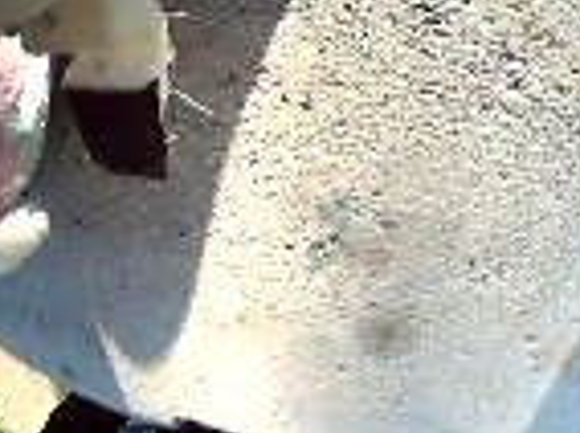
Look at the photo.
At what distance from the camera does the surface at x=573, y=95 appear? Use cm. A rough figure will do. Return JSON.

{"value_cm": 8}

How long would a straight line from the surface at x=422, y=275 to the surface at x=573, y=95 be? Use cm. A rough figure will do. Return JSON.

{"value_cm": 9}

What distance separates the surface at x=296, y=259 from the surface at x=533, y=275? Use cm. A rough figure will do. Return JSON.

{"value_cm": 10}

